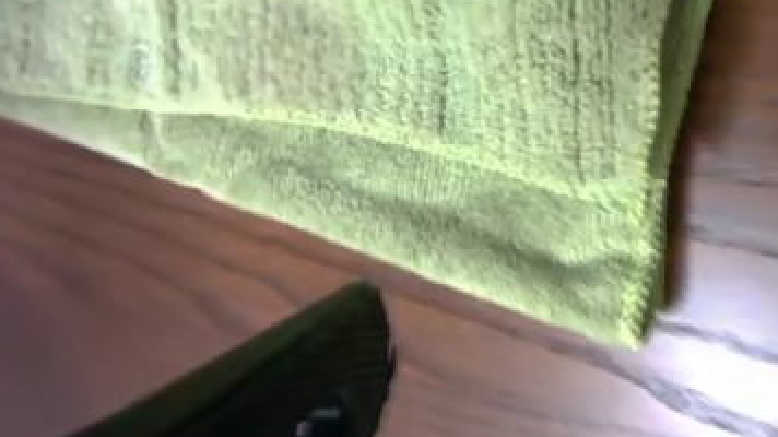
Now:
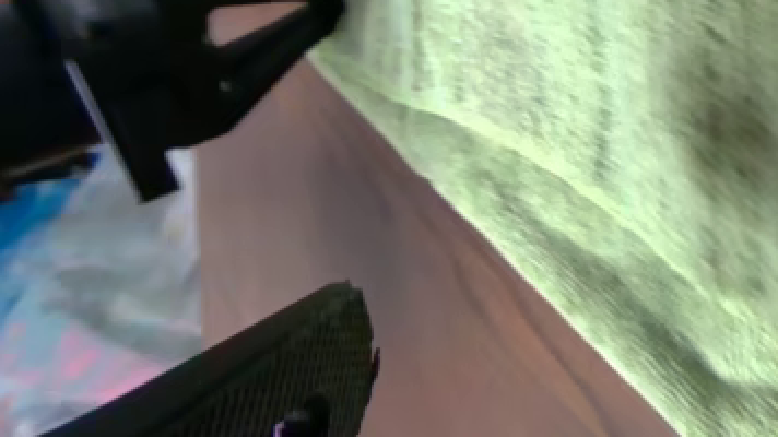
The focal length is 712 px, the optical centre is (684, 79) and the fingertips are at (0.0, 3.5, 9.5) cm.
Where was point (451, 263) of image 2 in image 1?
[190, 298]
